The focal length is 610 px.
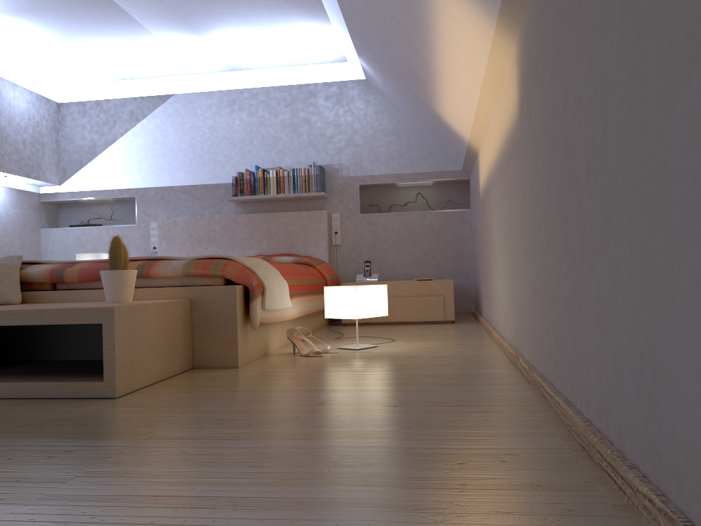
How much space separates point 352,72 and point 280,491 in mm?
5061

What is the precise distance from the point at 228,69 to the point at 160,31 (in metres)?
1.00

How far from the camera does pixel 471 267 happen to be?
5.47 metres

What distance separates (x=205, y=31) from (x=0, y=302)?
3.04 meters

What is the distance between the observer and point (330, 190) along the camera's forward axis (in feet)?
18.6

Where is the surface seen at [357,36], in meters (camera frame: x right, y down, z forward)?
(0.05, -1.65, 4.44)

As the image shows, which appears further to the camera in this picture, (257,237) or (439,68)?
(257,237)

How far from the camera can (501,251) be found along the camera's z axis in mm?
3026

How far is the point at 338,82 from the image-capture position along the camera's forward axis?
18.6 ft

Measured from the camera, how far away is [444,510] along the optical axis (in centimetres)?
98

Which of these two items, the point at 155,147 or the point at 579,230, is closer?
the point at 579,230

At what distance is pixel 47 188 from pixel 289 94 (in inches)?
103

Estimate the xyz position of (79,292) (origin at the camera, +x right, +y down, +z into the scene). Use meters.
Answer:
(-1.22, 0.13, 2.74)

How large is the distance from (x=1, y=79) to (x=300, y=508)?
5556 mm

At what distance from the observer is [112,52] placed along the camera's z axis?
5254 mm

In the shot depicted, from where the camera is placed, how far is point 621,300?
3.49ft

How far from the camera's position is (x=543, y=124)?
5.78 feet

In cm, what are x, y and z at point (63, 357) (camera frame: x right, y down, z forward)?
(-125, 41, 265)

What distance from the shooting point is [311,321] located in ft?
13.6

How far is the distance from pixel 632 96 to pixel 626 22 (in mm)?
126

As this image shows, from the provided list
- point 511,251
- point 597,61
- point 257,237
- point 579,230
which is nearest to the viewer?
point 597,61

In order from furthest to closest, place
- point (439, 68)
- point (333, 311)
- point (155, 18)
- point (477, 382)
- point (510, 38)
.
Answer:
1. point (155, 18)
2. point (439, 68)
3. point (333, 311)
4. point (510, 38)
5. point (477, 382)

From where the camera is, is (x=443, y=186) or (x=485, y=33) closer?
(x=485, y=33)
